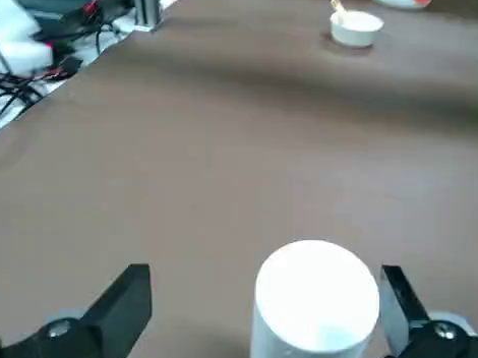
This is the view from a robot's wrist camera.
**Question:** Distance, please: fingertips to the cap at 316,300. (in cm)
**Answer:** 3.7 centimeters

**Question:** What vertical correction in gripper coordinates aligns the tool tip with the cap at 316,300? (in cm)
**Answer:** 2.4 centimeters down

